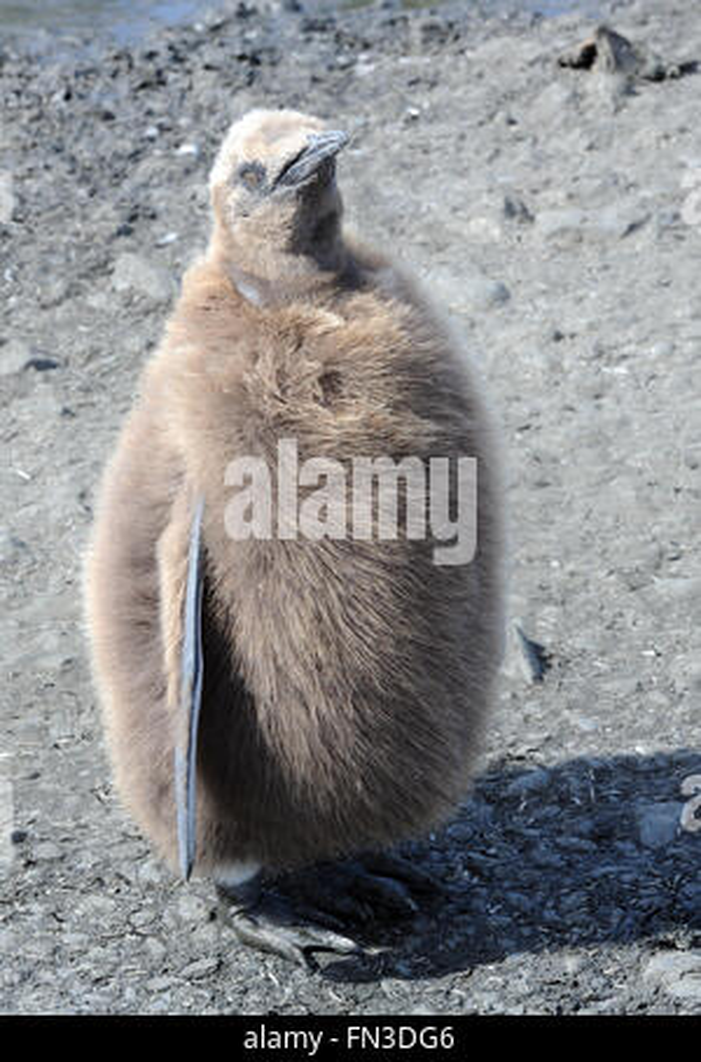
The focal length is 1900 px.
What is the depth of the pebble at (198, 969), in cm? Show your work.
Edge pixels: (180, 977), (221, 961)
True size: about 7.1 cm
Apparent size = sqrt((221 - 180)^2 + (977 - 961)^2) = 44 px
Depth = focal length * true size / apparent size = 1900 * 7.1 / 44 = 306.6 cm
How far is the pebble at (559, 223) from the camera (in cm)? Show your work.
Edge pixels: (534, 226), (585, 220)
True size: about 15.2 cm
Apparent size = sqrt((585 - 534)^2 + (226 - 220)^2) = 51 px
Depth = focal length * true size / apparent size = 1900 * 15.2 / 51 = 566.3 cm
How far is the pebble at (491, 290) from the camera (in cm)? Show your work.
Edge pixels: (466, 291), (510, 291)
True size: about 12.4 cm
Apparent size = 510 - 466 = 44 px
Depth = focal length * true size / apparent size = 1900 * 12.4 / 44 = 535.5 cm
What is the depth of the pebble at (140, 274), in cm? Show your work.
Edge pixels: (112, 268), (177, 286)
True size: about 19.4 cm
Apparent size = sqrt((177 - 112)^2 + (286 - 268)^2) = 67 px
Depth = focal length * true size / apparent size = 1900 * 19.4 / 67 = 550.1 cm
